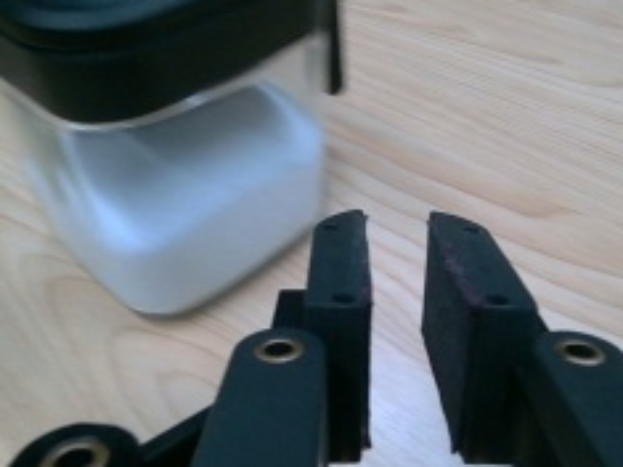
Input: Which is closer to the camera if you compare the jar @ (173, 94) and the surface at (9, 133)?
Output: the jar @ (173, 94)
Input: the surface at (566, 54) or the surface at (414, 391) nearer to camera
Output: the surface at (414, 391)
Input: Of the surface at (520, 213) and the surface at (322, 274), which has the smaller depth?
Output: the surface at (322, 274)
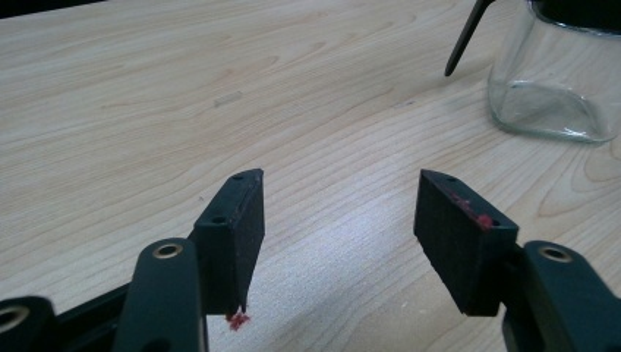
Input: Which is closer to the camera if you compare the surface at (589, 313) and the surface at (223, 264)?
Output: the surface at (589, 313)
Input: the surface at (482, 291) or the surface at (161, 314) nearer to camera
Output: the surface at (161, 314)
